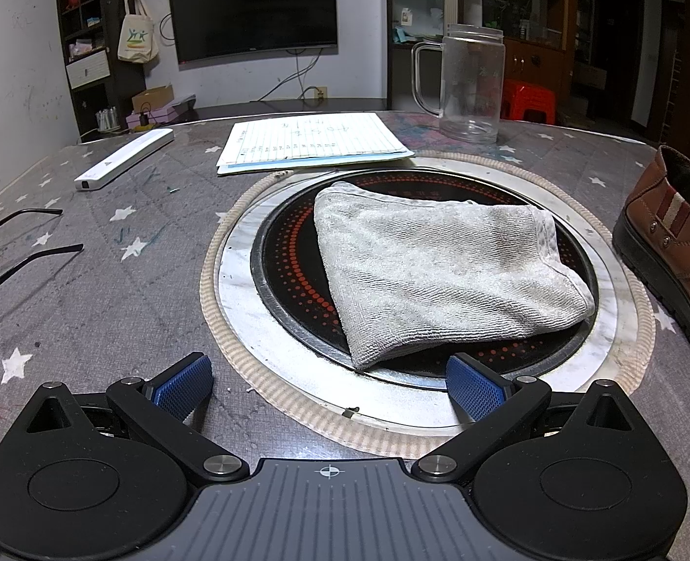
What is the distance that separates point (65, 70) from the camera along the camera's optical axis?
4.913 feet

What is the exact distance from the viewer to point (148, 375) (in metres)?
0.148

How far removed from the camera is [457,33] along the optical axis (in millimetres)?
329

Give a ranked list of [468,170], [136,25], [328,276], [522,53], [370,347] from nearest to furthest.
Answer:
[370,347], [328,276], [468,170], [136,25], [522,53]

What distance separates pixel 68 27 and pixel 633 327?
2.715 metres

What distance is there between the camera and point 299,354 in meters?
0.164

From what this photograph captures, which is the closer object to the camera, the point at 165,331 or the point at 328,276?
the point at 165,331

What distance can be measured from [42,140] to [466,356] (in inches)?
93.15

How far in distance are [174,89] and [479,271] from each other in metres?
2.500

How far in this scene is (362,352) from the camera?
156mm

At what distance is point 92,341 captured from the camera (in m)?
0.160

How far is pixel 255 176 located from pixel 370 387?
0.231 metres

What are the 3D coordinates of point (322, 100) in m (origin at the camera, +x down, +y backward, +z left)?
(-1.105, -2.057, 0.130)

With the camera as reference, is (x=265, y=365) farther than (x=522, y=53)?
No

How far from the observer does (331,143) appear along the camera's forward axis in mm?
364

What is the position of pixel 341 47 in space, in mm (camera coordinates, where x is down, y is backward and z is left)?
(-1401, -1887, 10)

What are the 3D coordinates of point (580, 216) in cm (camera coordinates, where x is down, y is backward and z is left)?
(-5.3, -26.2, -20.2)

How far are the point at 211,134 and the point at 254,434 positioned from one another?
402 mm

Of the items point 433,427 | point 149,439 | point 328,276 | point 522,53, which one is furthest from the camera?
point 522,53

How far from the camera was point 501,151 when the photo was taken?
1.220ft

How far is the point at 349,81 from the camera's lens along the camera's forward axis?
202.7 cm

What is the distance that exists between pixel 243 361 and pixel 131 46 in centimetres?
240.5

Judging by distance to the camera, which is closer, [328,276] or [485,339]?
[485,339]
